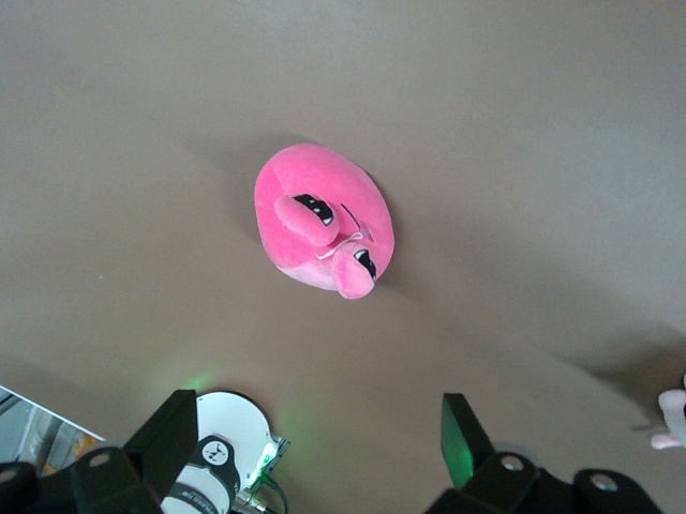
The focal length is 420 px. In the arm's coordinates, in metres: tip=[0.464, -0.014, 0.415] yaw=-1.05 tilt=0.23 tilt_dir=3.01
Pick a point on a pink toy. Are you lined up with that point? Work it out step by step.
Pink toy: at (323, 211)
Going straight down, the gripper lands at: (373, 249)
Gap right in the image: about -0.043 m
Gap up in the image: about 0.045 m
Image right, in the arm's axes = (cos(yaw), sin(yaw)) = (cos(-1.05), sin(-1.05)) = (0.498, -0.867)
Image up, in the arm's axes = (-sin(yaw), cos(yaw)) = (0.867, 0.498)
Move = gap right * image right + gap up * image up = -0.043 * (0.498, -0.867) + 0.045 * (0.867, 0.498) = (0.018, 0.060) m
New position = tip + move = (0.464, -0.014) + (0.018, 0.060) = (0.482, 0.046) m
Length of the move = sqrt(0.018^2 + 0.060^2) = 0.063 m
Lined up (within 0.02 m)? 0.063 >= 0.02, so no
